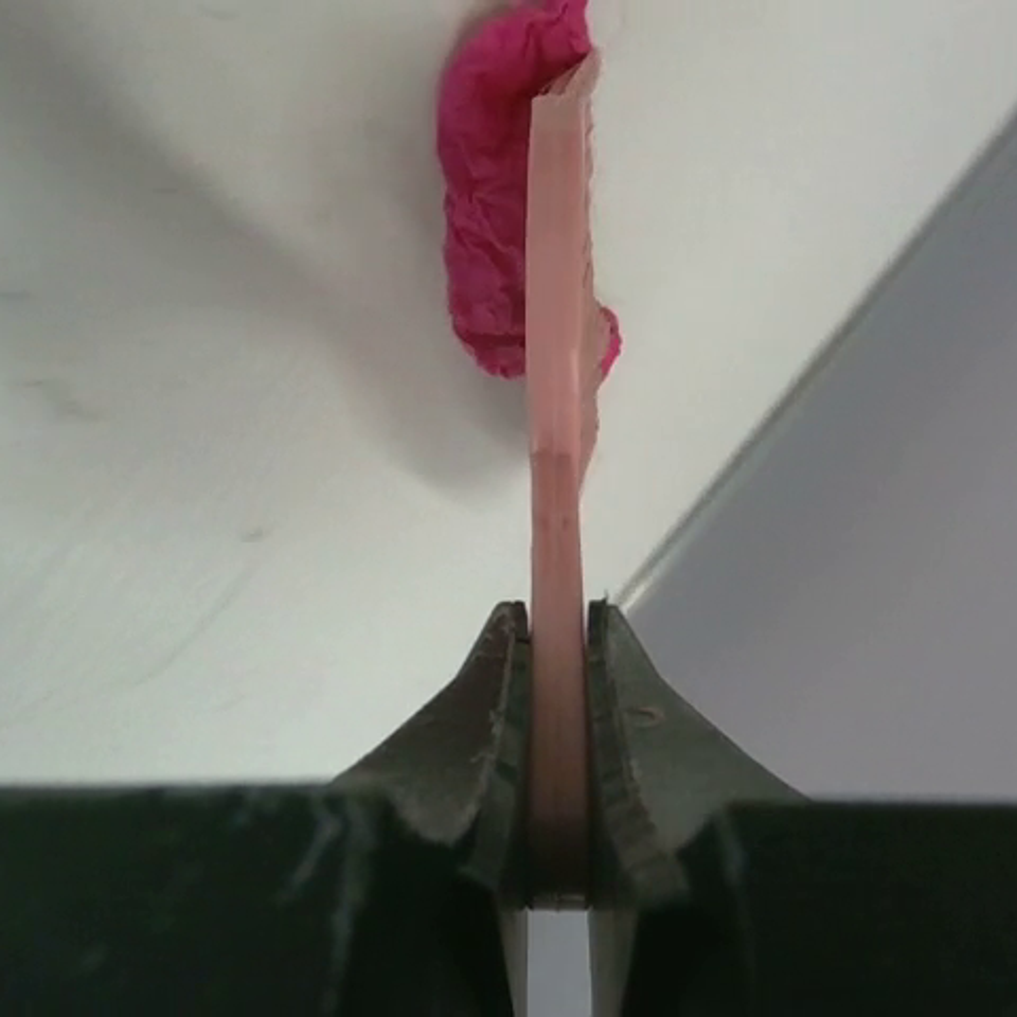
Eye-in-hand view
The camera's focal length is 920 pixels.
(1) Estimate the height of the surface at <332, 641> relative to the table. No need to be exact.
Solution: 0 millimeters
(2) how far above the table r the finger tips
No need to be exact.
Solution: 119 millimeters
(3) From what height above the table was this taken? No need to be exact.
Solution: 213 millimeters
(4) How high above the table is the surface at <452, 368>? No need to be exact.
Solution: 0 millimeters
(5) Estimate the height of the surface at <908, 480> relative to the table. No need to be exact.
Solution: 35 millimeters
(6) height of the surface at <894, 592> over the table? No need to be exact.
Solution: 57 millimeters
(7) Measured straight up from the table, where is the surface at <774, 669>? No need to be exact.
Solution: 38 millimeters
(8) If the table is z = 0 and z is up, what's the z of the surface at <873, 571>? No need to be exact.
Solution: 46 millimeters
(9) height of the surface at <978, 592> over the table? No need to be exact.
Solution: 82 millimeters
